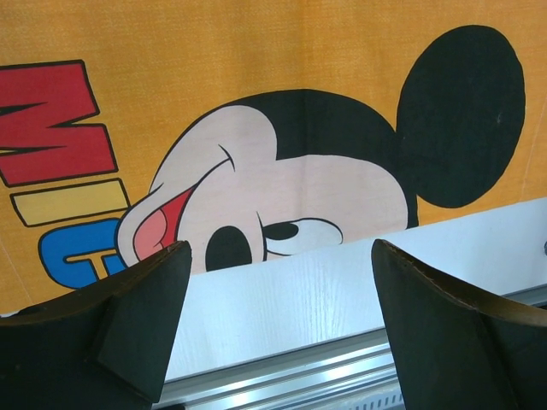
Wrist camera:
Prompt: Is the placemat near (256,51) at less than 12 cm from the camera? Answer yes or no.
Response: no

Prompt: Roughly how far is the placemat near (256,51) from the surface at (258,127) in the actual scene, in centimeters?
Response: Roughly 5.3 cm.

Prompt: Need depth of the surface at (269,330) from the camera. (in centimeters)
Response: Close to 34.8 cm.

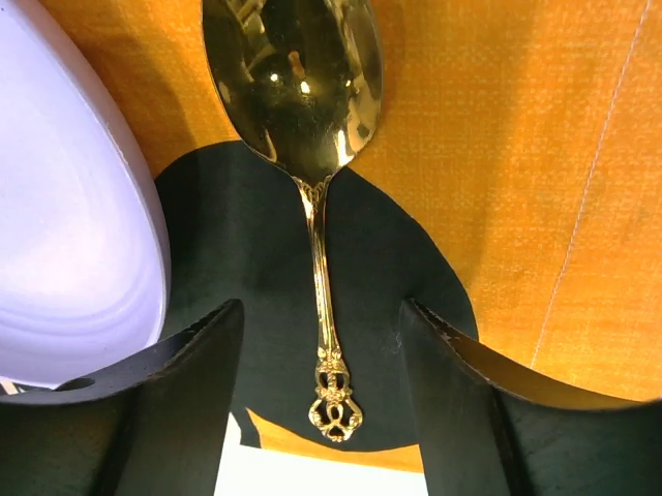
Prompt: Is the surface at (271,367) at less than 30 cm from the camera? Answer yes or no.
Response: yes

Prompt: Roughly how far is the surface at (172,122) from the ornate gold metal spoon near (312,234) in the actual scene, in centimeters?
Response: Roughly 5.6 cm.

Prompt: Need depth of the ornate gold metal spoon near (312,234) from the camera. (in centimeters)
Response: Close to 13.5 cm.

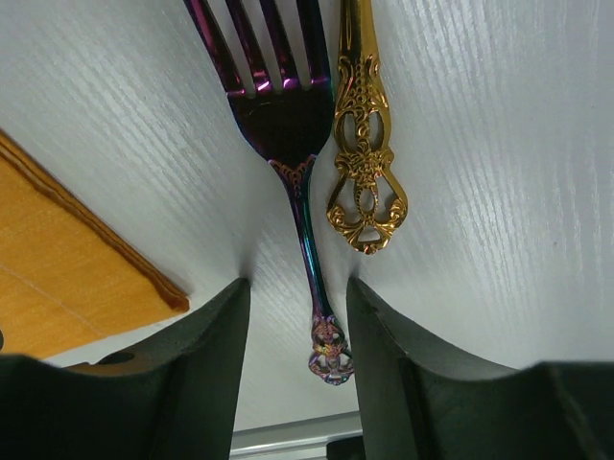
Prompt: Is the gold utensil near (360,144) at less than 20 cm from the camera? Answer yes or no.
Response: yes

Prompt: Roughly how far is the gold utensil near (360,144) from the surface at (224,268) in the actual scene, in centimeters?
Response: Roughly 7.1 cm.

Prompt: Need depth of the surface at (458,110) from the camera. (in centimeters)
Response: Close to 9.9 cm.

